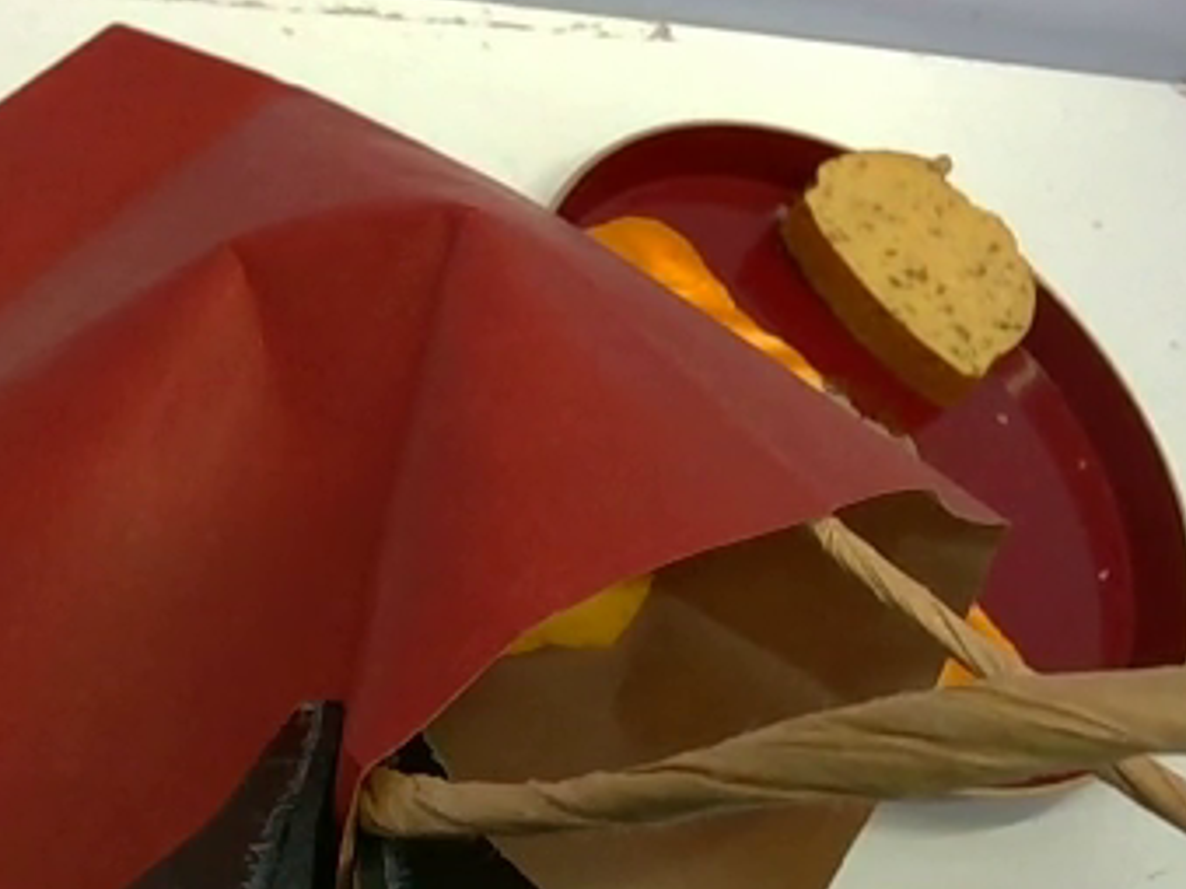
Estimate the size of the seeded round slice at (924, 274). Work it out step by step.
Physical span ≈ 11.1 cm
Endpoints: (818, 168), (1006, 356)
Span in the image = √((1006 − 818)² + (356 − 168)²) = 266 px
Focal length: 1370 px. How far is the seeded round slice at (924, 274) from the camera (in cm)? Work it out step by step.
Distance from the camera = focal length × physical span / span in the image = 1370 × 11.1 / 266 = 57.2 cm
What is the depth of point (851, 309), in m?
0.571
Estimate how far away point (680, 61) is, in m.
0.640
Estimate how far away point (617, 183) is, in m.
0.558
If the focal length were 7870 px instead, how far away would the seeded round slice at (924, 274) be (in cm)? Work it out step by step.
Distance from the camera = focal length × physical span / span in the image = 7870 × 11.1 / 266 = 328.4 cm
